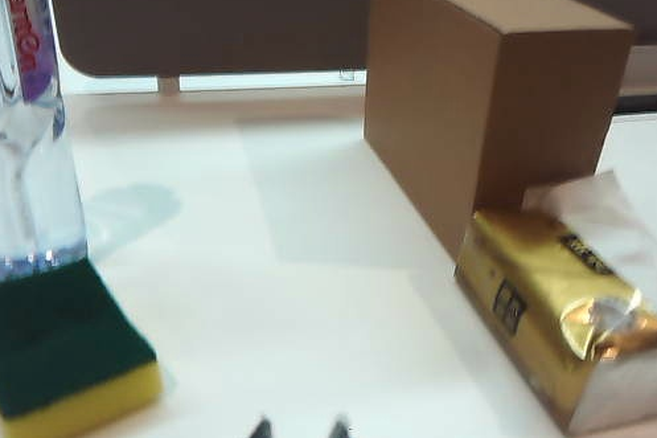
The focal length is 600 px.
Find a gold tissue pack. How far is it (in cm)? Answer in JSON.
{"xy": [606, 364], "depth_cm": 28.7}
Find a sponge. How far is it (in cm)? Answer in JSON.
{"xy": [68, 364], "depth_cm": 29.0}
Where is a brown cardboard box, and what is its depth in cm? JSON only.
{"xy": [495, 73], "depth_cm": 34.7}
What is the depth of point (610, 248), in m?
0.353
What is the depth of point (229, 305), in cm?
37.7
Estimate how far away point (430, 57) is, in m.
0.431
